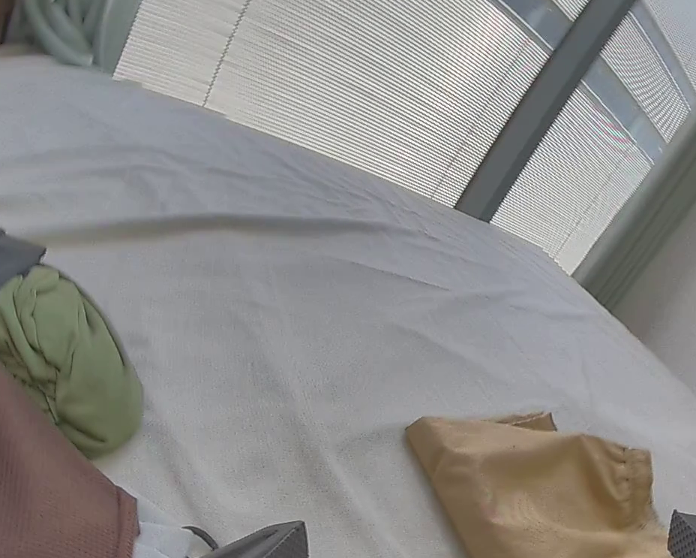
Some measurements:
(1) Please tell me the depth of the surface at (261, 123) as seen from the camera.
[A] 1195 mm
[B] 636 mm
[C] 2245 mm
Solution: [A]
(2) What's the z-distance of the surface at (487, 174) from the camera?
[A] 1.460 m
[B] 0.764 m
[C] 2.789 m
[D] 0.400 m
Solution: [A]
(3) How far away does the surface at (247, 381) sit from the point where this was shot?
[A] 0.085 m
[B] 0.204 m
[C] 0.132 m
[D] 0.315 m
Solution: [D]
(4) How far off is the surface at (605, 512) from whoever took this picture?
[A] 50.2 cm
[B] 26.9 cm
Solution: [B]
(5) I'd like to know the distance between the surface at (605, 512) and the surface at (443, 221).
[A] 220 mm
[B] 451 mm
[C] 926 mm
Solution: [C]
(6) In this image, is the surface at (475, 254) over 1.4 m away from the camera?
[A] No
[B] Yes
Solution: [A]
